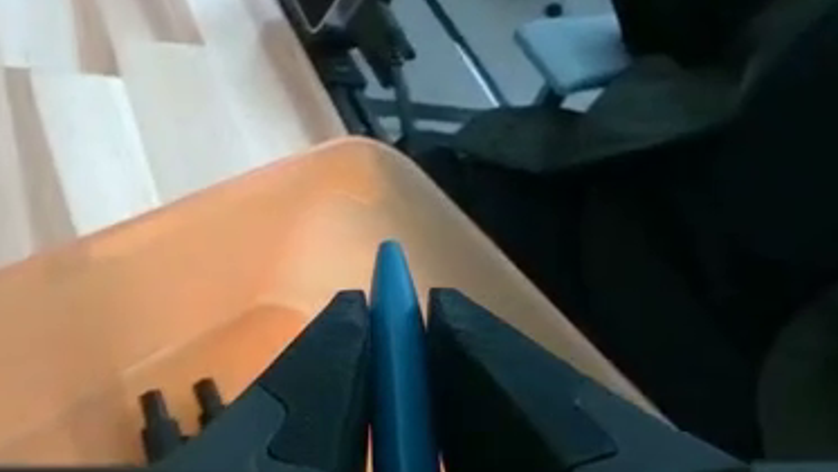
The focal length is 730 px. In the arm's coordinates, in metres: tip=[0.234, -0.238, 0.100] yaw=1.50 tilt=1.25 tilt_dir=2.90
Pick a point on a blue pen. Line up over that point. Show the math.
Blue pen: pixel (392, 324)
Spot straight below the gripper: (393, 322)
Error right in the picture ≈ -0.005 m
Error up in the picture ≈ -0.008 m
Picture right, in the arm's axes = (cos(yaw), sin(yaw)) = (cos(1.50), sin(1.50)) = (0.071, 0.997)
Picture up, in the arm's axes = (-sin(yaw), cos(yaw)) = (-0.997, 0.071)
Move = error right × picture right + error up × picture up = -0.005 × (0.071, 0.997) + (-0.008) × (-0.997, 0.071) = (0.008, -0.006) m
Target = tip + move = (0.234, -0.238) + (0.008, -0.006) = (0.242, -0.244) m
Distance to move = √(0.008² + (-0.006)²) = 0.010 m
Already lined up (within 0.02 m)? 0.010 < 0.02, so yes
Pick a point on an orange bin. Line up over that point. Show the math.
Orange bin: pixel (50, 345)
Spot straight below the gripper: (393, 322)
Error right in the picture ≈ -0.044 m
Error up in the picture ≈ 0.037 m (measured parallel to the ground, though from here the point appears below the landing spot)
Picture right, in the arm's axes = (cos(yaw), sin(yaw)) = (cos(1.50), sin(1.50)) = (0.071, 0.997)
Picture up, in the arm's axes = (-sin(yaw), cos(yaw)) = (-0.997, 0.071)
Move = error right × picture right + error up × picture up = -0.044 × (0.071, 0.997) + 0.037 × (-0.997, 0.071) = (-0.040, -0.041) m
Target = tip + move = (0.234, -0.238) + (-0.040, -0.041) = (0.194, -0.279) m
Distance to move = √((-0.040)² + (-0.041)²) = 0.057 m
Already lined up (within 0.02 m)? 0.057 ≥ 0.02, so no
